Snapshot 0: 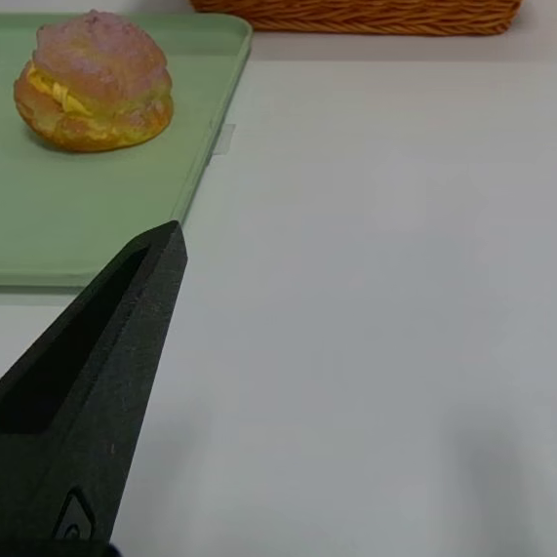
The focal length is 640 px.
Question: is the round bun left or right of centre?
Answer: Left.

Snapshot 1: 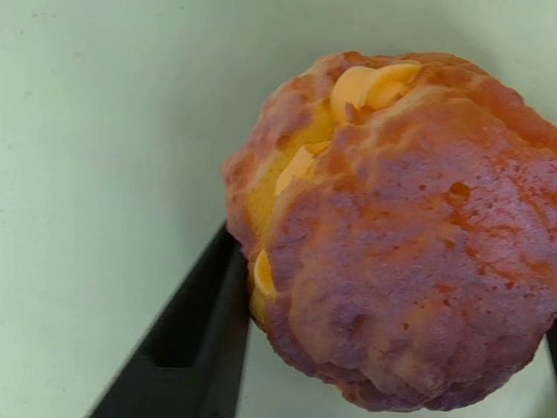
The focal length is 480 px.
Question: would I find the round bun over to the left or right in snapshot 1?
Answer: Right.

